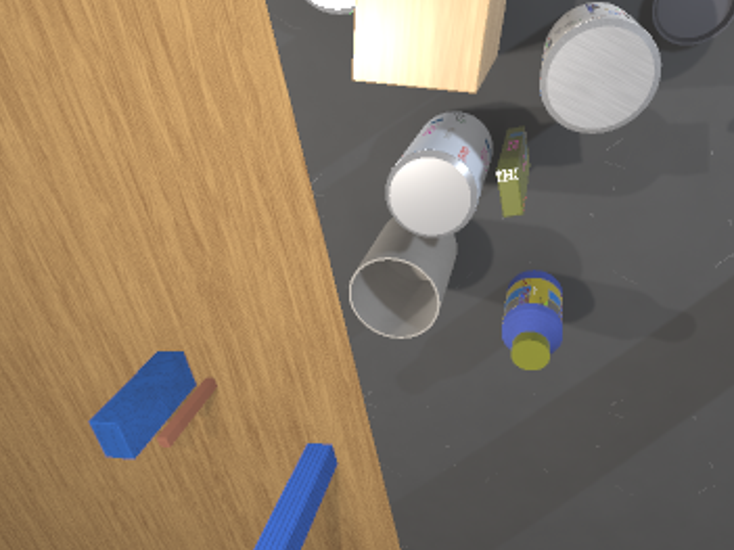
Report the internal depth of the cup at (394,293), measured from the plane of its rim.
10.0 cm

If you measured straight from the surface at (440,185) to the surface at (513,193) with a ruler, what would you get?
5.0 cm

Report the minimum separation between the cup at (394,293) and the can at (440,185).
3.3 cm

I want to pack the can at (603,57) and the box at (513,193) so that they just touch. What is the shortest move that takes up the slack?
3.9 cm

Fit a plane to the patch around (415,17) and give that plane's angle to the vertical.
90 degrees

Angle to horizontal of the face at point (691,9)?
0 degrees

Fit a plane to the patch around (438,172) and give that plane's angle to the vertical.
89 degrees

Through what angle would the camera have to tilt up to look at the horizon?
57 degrees

